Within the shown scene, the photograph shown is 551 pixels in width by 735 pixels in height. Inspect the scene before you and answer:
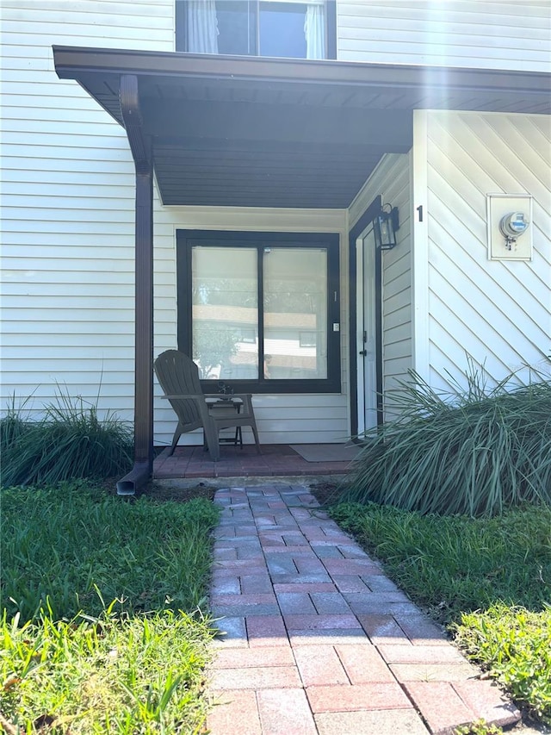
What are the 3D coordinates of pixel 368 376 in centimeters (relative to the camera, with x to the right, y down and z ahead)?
(93, 9, 512)

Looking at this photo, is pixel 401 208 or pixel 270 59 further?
pixel 401 208

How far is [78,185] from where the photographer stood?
499 centimetres

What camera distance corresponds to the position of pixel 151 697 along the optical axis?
1.23 m

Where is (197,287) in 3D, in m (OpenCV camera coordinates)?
(-0.82, -0.84, 5.38)

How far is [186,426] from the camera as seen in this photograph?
4.27m

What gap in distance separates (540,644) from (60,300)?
188 inches

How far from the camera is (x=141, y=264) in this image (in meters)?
3.35

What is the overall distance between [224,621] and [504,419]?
1.97m

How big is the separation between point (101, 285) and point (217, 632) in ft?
13.5

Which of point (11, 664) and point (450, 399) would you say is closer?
point (11, 664)

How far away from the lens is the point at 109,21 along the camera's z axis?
4.86m

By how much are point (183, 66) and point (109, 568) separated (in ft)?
8.57

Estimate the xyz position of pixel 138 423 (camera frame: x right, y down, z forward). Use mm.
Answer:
(-896, 365, 3334)

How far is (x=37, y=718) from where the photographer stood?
3.94 ft

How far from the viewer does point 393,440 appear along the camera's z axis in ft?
9.82

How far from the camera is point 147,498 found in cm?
312

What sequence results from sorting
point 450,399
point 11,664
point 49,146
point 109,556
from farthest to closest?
point 49,146
point 450,399
point 109,556
point 11,664

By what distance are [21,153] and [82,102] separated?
77cm

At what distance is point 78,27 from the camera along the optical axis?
484 centimetres

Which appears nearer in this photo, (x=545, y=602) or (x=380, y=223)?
(x=545, y=602)

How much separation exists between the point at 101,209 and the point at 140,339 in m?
2.31

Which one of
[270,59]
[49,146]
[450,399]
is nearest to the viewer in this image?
[270,59]
